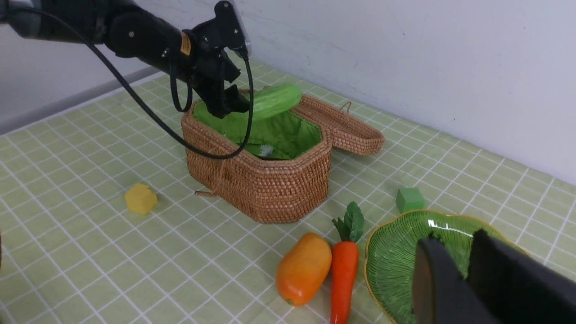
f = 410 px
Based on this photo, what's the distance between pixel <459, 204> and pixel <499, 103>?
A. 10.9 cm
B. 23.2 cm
B
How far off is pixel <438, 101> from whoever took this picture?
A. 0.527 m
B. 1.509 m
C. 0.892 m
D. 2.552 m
C
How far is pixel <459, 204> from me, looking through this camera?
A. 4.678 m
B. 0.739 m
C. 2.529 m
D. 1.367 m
B
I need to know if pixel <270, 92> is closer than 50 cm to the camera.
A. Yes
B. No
B
